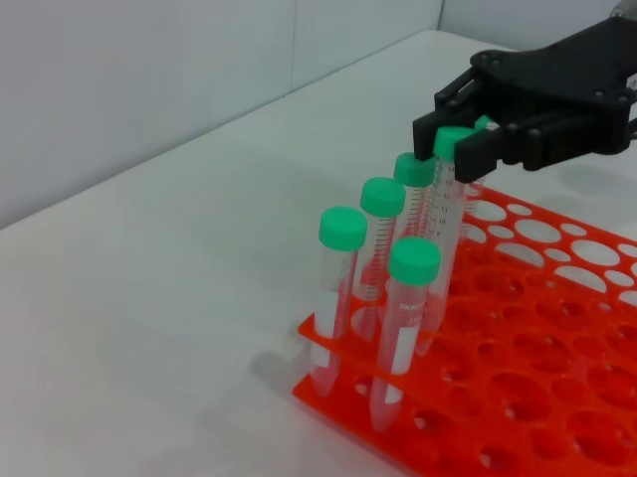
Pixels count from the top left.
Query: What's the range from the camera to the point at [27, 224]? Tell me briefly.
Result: About 43.0 centimetres from the camera.
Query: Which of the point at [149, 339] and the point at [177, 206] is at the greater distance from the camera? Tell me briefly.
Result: The point at [177, 206] is further.
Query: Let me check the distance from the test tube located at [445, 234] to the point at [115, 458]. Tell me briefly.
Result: The distance is about 19.1 centimetres.
